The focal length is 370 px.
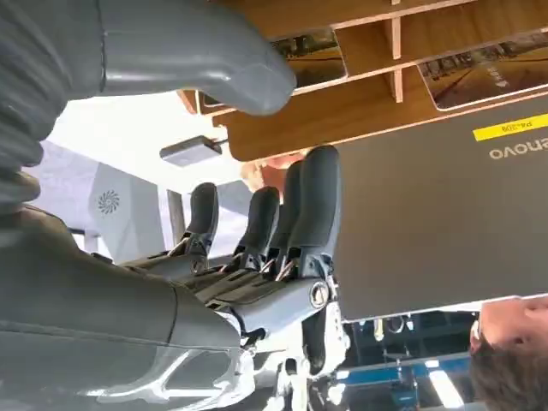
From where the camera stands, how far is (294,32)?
147mm

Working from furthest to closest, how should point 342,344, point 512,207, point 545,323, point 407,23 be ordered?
point 342,344, point 545,323, point 512,207, point 407,23

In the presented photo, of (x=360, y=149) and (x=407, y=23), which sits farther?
(x=360, y=149)

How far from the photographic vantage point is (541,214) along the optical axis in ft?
0.909

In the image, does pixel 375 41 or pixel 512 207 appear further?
pixel 512 207

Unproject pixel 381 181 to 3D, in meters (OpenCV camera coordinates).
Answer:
(0.098, -0.022, 0.331)

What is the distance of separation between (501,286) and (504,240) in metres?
0.037

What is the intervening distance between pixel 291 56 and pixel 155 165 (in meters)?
0.446

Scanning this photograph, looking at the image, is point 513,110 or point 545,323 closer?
point 513,110

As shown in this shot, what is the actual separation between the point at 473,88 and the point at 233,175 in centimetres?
51.9

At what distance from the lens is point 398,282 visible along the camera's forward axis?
0.949ft

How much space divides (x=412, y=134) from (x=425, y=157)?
1.16 inches

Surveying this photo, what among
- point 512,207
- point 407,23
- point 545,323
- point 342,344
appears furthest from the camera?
point 342,344

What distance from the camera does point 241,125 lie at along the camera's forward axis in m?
0.218

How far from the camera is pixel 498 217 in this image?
286mm

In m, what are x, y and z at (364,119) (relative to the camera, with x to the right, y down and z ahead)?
(0.049, -0.046, 0.197)

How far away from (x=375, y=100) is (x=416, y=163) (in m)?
0.150

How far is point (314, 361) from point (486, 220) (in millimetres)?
1763

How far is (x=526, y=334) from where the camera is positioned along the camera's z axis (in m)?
0.497

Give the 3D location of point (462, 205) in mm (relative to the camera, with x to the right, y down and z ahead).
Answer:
(157, 0, 299)

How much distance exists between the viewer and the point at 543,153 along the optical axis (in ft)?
0.971

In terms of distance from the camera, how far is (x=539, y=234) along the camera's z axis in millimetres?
272

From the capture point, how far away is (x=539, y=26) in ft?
0.505
